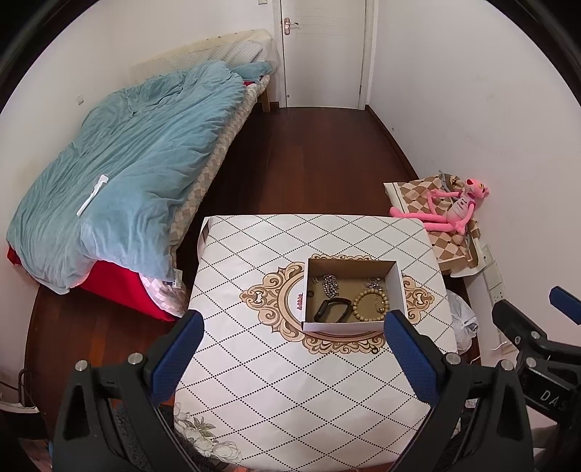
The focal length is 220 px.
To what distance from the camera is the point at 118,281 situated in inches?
20.30

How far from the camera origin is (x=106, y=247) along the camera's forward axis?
0.374m

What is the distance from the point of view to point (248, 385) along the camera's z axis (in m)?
0.339

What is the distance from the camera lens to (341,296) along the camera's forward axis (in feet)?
1.419

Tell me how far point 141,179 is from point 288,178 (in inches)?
39.64

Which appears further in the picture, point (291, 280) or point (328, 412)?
point (291, 280)

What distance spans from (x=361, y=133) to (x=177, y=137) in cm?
162.5

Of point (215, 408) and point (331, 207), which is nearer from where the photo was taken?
point (215, 408)

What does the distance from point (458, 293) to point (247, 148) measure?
1684 millimetres

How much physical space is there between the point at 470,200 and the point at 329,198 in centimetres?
76.7

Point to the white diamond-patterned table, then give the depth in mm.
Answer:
[291, 381], 343 mm

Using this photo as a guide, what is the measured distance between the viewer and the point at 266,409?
1.025 ft

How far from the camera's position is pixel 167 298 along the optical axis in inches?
20.73

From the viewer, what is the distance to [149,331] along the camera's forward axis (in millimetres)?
815

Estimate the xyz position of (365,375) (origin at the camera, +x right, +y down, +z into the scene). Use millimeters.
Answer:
(132, 234, 341)

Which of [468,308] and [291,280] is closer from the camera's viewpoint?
[291,280]

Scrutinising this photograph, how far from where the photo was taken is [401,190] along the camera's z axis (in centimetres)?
92.1

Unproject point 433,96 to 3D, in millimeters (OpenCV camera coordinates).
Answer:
(794, -852, 852)
